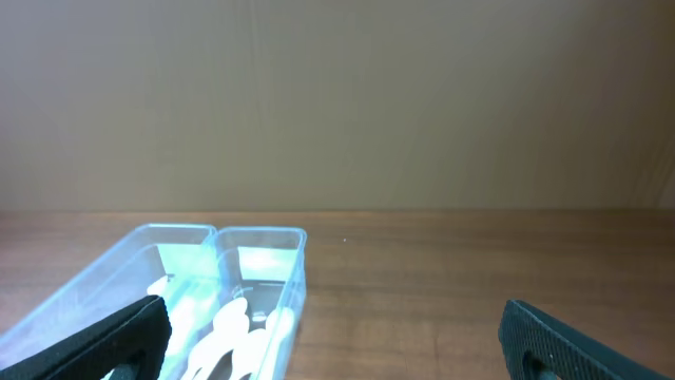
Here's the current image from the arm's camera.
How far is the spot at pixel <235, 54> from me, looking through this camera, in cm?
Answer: 58.7
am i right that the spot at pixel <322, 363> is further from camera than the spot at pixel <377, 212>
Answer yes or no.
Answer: no
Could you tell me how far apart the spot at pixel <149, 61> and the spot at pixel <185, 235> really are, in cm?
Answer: 33.8
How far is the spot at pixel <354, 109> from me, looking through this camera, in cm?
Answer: 60.9
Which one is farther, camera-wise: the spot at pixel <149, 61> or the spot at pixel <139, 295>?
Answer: spot at pixel <149, 61>
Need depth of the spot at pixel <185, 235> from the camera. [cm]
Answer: 50.1
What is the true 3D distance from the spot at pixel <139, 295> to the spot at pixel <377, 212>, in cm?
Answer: 43.2
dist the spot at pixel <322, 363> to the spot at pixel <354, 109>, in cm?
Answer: 40.8
